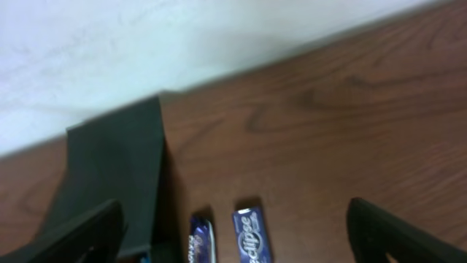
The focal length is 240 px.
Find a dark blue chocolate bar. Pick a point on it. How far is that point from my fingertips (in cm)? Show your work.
Where the fingertips would meet: pixel (230, 217), depth: about 9.5 cm
Dark blue chocolate bar: pixel (250, 230), depth: about 30.8 cm
Ahead = object depth - fingertip depth = 30.8 - 9.5 = 21.3 cm
Right of the fingertips: about 2.6 cm
Down from the fingertips: about 9.6 cm
Distance = sqrt(ahead^2 + right^2 + down^2) = sqrt(21.3^2 + 2.6^2 + 9.6^2) = 23.5 cm
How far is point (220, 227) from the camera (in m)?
0.340
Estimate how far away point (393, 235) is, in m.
0.067
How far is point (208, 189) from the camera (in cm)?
36.1
